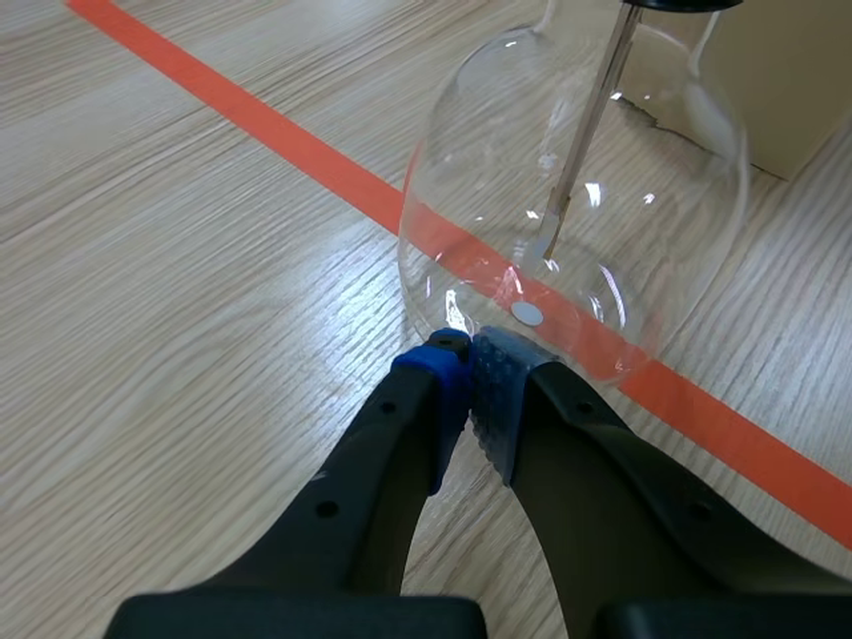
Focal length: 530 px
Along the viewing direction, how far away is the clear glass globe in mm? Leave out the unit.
229

